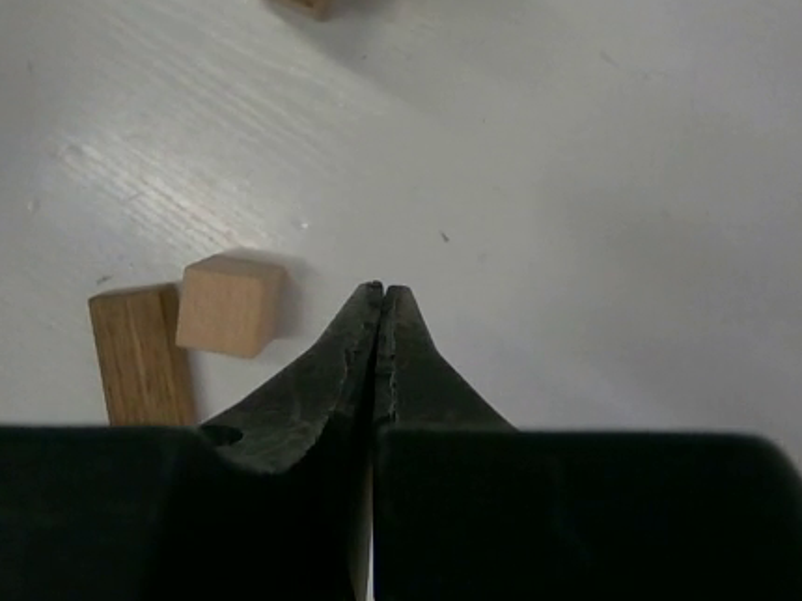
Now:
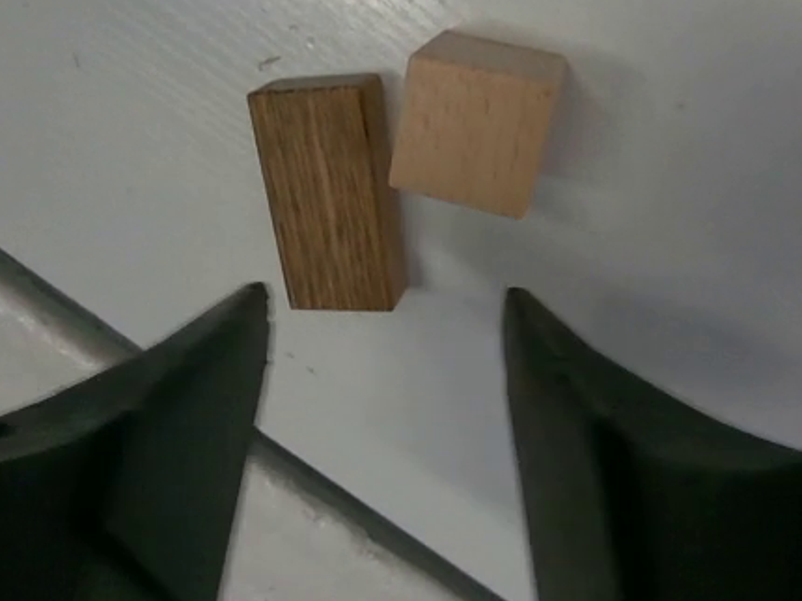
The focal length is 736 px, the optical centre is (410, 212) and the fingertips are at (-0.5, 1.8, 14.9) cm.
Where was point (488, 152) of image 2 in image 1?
[231, 321]
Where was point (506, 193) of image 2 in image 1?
[243, 344]
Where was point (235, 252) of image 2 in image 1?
[73, 405]
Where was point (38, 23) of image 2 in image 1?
out of view
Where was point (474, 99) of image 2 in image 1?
[222, 291]
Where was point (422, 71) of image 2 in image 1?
[192, 276]
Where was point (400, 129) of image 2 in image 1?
[180, 311]
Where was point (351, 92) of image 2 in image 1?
[155, 294]
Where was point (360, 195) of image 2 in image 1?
[161, 358]
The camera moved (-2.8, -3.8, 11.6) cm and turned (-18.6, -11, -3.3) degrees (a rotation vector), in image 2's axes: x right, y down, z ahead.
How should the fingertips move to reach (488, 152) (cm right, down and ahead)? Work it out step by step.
Same point in image 1: (231, 321)
Lens distortion: small
Without the rotation = (231, 321) rotated by (18.6, 11, 3.3) degrees = (377, 73)
Parallax in x = 377 - 488 = -111 px
Pixels from centre = 377 - 410 = -33 px
Depth = (focal length * move right - pixels from centre * move ahead) / parallax = (736 * (-2.8) - (-33) * 11.6) / (-111) = (-2060.8 - (-382.8)) / (-111) = -1678 / (-111) = 15.1 cm
Right of the camera = (x - centre x) * depth / focal length = (488 - 410) * 15.1 / 736 = 1.6 cm
Down from the camera = (y - centre y) * depth / focal length = (152 - 212) * 15.1 / 736 = -1.2 cm
From the fingertips = (right, down, depth) - fingertips = (1.6, -1.2, 15.1) - (-0.5, 1.8, 14.9) = (2.1, -3.0, 0.2) cm
Between the fingers? no
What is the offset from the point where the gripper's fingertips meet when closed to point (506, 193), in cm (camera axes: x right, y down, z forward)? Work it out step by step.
Same point in image 1: (243, 344)
Lens distortion: small
Without the rotation = (243, 344) rotated by (18.6, 11, 3.3) degrees = (388, 96)
Parallax in x = 388 - 506 = -118 px
Pixels from centre = 388 - 410 = -22 px
Depth = (focal length * move right - pixels from centre * move ahead) / parallax = (736 * (-2.8) - (-22) * 11.6) / (-118) = (-2060.8 - (-255.2)) / (-118) = -1805.6 / (-118) = 15.3 cm
Right of the camera = (x - centre x) * depth / focal length = (506 - 410) * 15.3 / 736 = 2.0 cm
Down from the camera = (y - centre y) * depth / focal length = (193 - 212) * 15.3 / 736 = -0.4 cm
From the fingertips = (right, down, depth) - fingertips = (2.0, -0.4, 15.3) - (-0.5, 1.8, 14.9) = (2.5, -2.2, 0.4) cm
Between the fingers? no
